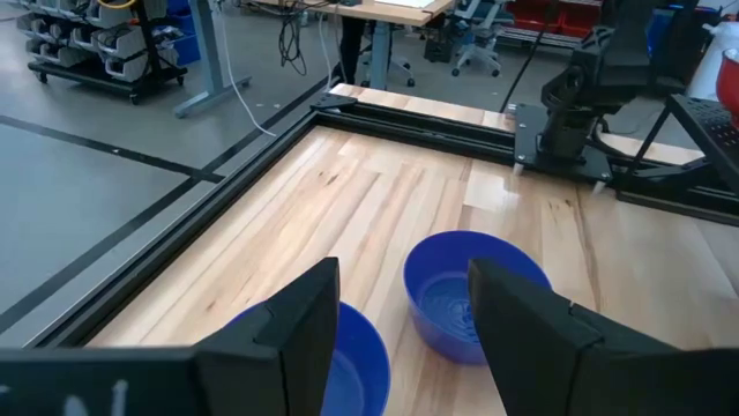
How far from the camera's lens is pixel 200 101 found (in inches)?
98.82

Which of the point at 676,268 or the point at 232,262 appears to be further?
the point at 676,268

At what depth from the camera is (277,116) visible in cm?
252.6

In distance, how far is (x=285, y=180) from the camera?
47.1 cm

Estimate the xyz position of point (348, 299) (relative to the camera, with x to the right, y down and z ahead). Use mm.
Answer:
(-22, 78, 333)

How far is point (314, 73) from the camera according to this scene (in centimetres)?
319.0

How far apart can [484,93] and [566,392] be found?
10.238ft

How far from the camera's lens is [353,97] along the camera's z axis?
68.6cm

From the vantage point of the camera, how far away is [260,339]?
6.2 cm

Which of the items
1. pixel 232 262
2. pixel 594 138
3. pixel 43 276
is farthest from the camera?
pixel 43 276

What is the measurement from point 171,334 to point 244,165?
22.1cm

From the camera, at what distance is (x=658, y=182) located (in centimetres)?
47.6

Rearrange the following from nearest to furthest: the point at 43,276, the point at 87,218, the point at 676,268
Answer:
the point at 676,268, the point at 43,276, the point at 87,218

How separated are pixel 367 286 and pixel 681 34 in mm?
3972

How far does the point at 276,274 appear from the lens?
13.82 inches

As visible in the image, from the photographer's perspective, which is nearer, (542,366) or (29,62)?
(542,366)

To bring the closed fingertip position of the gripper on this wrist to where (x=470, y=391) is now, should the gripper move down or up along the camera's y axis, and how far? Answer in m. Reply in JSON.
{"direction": "down", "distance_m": 0.113}

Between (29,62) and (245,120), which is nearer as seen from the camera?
(245,120)

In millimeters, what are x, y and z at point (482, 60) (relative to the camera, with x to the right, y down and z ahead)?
(984, -1360, 3349)

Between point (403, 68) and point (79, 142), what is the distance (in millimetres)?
2252

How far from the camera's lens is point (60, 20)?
2.34 meters

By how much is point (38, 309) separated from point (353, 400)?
1.53m

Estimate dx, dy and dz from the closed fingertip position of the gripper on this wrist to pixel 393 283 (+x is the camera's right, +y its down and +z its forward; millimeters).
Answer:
(9, 48, 241)

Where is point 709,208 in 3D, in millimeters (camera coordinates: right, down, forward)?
(420, -4, 462)

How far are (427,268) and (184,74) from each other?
120.72 inches

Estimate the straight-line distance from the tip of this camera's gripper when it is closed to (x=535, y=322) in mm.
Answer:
45

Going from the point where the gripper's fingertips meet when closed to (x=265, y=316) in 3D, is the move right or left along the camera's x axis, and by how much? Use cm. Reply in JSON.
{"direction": "left", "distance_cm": 3.0}
